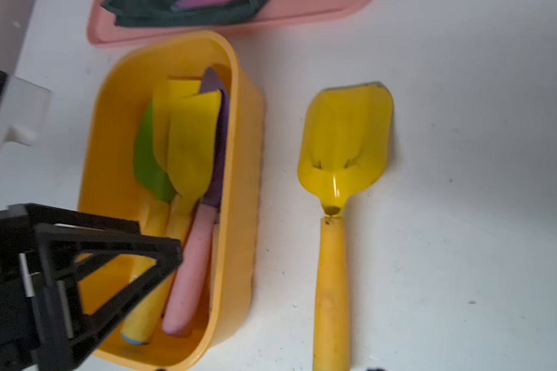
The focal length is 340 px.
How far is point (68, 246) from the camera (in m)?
0.169
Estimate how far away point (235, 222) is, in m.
0.243
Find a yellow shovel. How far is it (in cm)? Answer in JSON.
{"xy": [350, 113], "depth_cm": 25.7}
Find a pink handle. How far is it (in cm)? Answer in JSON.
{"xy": [190, 275], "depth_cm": 28.1}
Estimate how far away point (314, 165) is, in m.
0.249
